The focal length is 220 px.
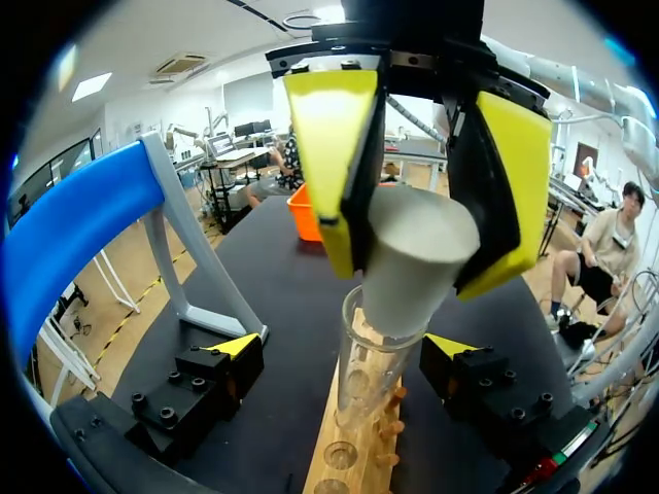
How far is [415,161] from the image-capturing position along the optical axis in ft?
4.98

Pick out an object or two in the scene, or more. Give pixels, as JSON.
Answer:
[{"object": "tube", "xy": [361, 376]}, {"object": "white stopper", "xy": [418, 261]}]

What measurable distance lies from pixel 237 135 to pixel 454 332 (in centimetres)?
617.6

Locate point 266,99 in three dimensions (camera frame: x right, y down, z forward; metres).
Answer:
(-1.863, -3.986, 4.206)

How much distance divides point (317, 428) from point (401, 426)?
9.9 centimetres

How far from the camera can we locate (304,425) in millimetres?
177

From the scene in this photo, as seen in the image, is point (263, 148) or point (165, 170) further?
point (263, 148)

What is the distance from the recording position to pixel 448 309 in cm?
30.2

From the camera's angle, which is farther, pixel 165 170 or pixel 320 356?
pixel 320 356

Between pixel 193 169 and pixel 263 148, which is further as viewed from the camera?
pixel 193 169

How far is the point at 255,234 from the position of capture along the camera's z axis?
0.49 meters

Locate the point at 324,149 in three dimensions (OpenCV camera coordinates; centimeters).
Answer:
(-0.5, -3.8, 7.0)

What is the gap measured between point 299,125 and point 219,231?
2419 millimetres

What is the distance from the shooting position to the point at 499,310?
28.9 cm

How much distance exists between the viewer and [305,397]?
204mm

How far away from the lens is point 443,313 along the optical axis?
29.7 cm

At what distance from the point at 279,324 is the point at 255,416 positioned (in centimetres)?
13.5

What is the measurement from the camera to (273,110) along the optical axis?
14.397 feet
